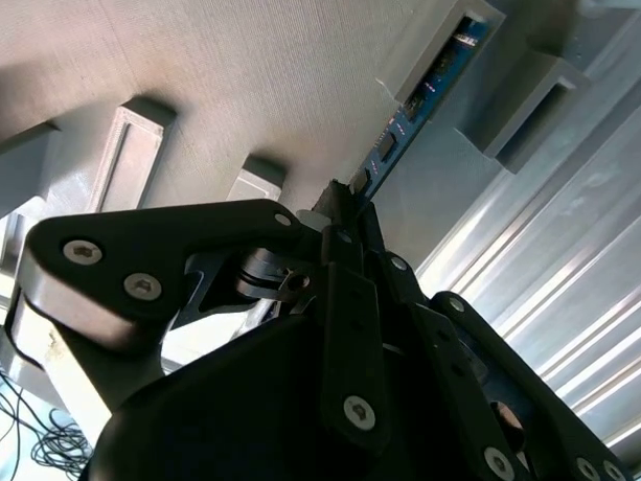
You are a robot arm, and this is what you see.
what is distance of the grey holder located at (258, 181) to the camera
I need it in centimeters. 15.6 cm.
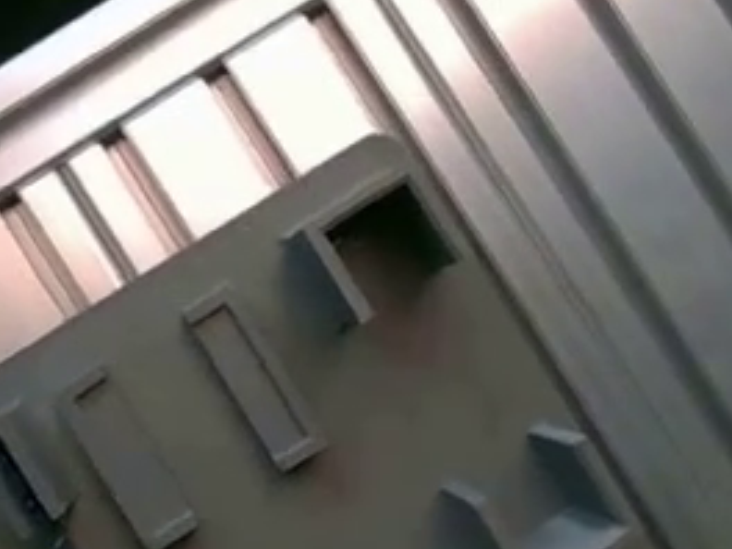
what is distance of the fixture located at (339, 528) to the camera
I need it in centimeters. 34.9 cm.
